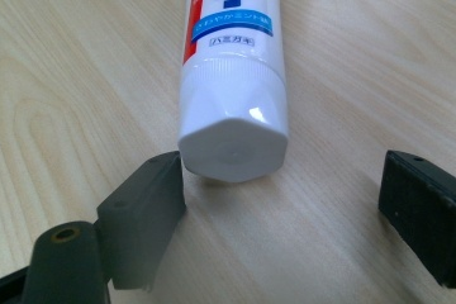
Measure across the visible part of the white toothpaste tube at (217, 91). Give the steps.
True size ≈ 3.5 cm
Opposite edges: (180, 91), (284, 91)
Apparent size = 284 − 180 = 104 px
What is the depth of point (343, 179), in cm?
11.1
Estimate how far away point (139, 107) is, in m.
0.130
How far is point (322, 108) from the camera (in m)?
0.128
